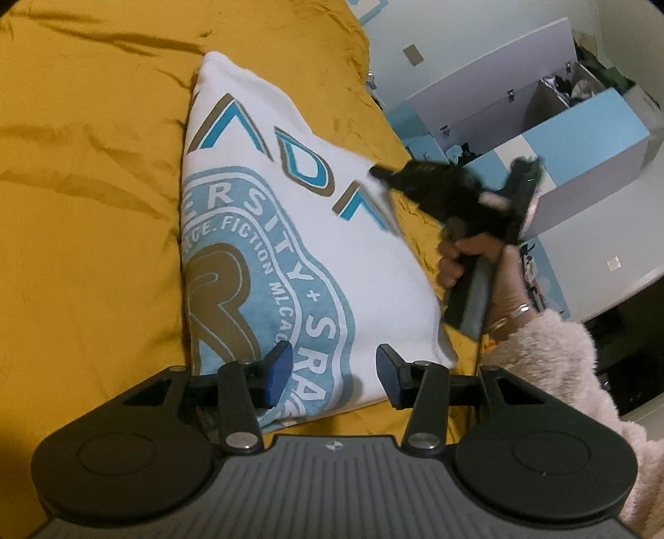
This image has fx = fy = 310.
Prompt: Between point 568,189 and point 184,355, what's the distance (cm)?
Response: 206.4 centimeters

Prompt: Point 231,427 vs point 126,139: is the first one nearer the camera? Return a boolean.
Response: true

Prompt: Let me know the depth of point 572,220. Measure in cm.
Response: 174.9 centimeters

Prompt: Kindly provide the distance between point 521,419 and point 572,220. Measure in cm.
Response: 242.3 centimeters

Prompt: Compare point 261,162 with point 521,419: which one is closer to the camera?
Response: point 521,419

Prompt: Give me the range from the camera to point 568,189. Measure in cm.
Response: 144.6 centimeters

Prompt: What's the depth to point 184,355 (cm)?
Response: 13.4 centimeters

